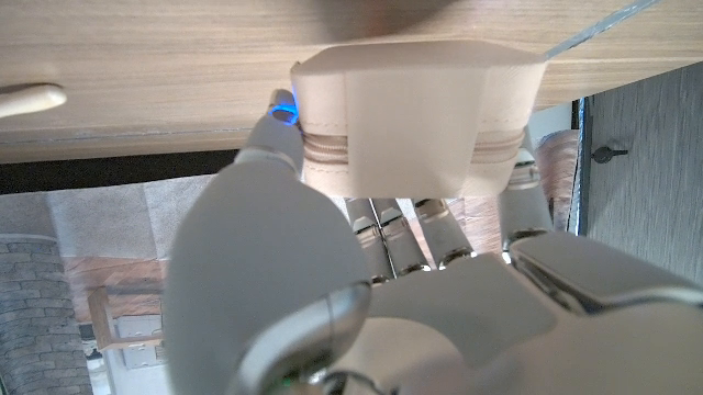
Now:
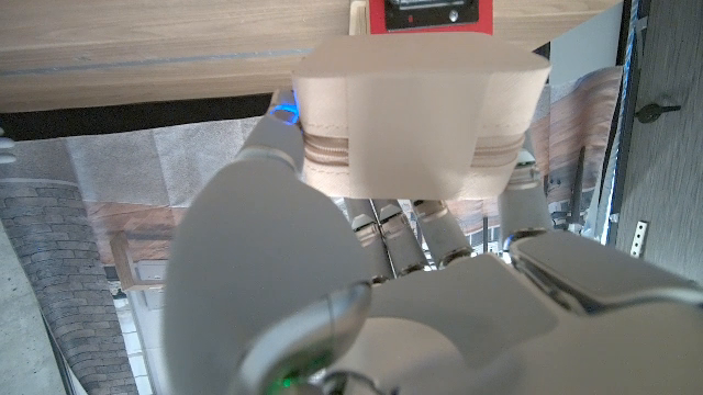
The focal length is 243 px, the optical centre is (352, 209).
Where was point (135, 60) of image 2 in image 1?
[137, 133]
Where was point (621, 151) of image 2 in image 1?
[582, 189]
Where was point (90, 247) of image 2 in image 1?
[64, 304]
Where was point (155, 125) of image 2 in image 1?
[146, 179]
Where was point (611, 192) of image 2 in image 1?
[577, 226]
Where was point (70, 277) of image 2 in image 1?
[38, 338]
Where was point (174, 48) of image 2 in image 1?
[179, 126]
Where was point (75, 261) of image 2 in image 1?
[45, 320]
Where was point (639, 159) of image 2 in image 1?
[598, 195]
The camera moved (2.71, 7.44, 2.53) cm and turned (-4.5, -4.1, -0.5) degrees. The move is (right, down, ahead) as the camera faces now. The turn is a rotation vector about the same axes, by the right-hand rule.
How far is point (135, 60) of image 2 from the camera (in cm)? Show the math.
Same point in image 1: (137, 133)
Lens distortion: small, but non-square pixels can throw off triangulation
Estimated depth ≈ 41.7 cm
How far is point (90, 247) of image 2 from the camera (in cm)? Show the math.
Same point in image 1: (64, 304)
Lens distortion: small, but non-square pixels can throw off triangulation
Estimated depth ≈ 69.9 cm
